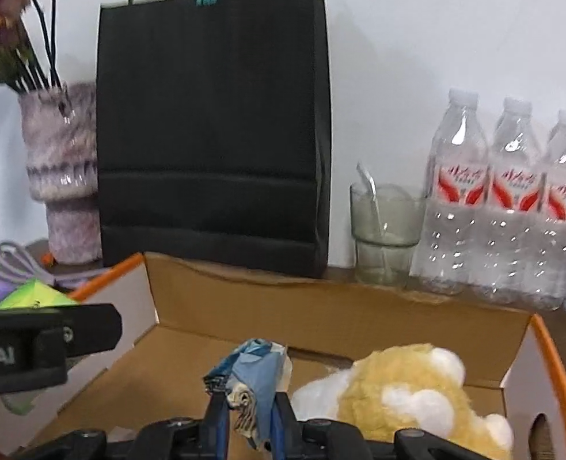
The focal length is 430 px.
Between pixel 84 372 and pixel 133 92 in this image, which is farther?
pixel 133 92

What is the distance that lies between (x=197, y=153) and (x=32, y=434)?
306mm

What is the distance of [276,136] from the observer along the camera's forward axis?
40.1cm

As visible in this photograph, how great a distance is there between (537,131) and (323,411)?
0.414 meters

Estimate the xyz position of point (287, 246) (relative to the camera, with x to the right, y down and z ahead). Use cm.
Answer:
(0.5, 1.7, 42.8)

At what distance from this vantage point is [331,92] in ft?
1.591

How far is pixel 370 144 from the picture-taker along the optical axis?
49.3cm

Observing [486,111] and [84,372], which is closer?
[84,372]

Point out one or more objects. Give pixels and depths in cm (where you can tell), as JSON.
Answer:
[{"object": "glass", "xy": [382, 231]}, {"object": "green pack", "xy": [34, 297]}, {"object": "crumpled blue wrapper", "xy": [256, 364]}, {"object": "box", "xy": [552, 364], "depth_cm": 21.1}, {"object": "black paper bag", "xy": [212, 129], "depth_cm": 42.0}]

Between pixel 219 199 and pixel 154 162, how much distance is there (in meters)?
0.084

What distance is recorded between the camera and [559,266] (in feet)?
1.387

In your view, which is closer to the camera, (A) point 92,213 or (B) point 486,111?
(B) point 486,111

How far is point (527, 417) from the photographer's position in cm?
22.3

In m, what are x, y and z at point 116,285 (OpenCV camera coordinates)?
(-0.136, 0.043, 0.330)

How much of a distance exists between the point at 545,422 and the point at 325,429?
18.7 centimetres

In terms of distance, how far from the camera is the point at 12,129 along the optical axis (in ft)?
2.085

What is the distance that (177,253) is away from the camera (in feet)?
1.504

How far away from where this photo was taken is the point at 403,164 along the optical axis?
48.9 centimetres
